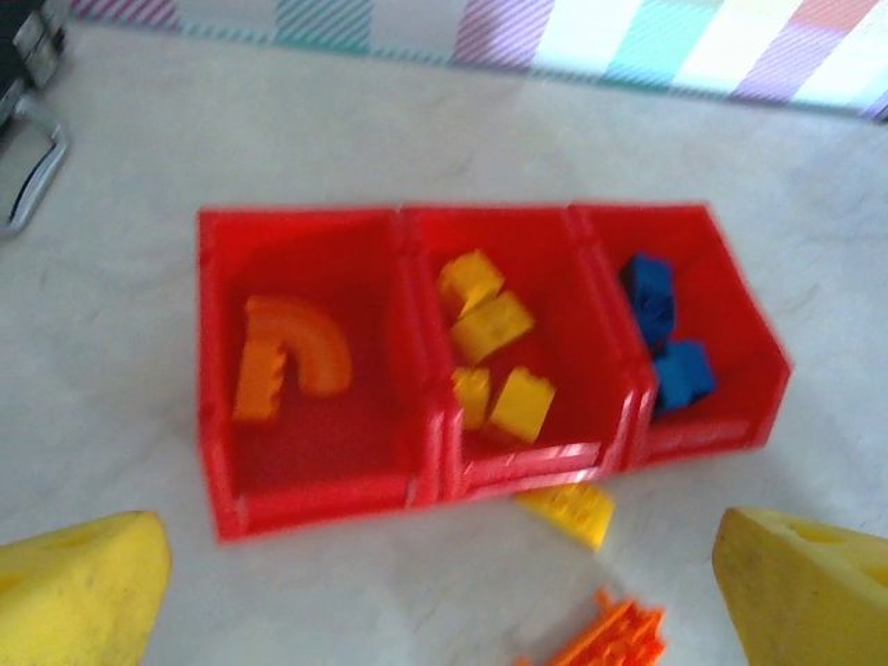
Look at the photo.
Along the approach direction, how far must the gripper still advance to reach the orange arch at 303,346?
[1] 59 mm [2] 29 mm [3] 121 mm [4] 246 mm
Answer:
4
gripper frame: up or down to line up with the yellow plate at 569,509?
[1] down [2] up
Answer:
1
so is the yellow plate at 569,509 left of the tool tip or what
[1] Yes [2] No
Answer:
2
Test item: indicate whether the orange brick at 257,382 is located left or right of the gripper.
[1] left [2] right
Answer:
1
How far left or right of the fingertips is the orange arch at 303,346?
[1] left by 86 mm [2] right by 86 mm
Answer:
1
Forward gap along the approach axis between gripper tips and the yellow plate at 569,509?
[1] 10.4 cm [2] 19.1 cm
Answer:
2
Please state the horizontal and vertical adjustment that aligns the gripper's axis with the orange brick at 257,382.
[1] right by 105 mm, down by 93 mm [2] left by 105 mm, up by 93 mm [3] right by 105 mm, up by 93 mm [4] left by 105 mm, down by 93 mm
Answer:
4
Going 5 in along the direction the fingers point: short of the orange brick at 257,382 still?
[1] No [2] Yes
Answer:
2
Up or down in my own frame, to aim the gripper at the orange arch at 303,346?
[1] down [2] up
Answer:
1
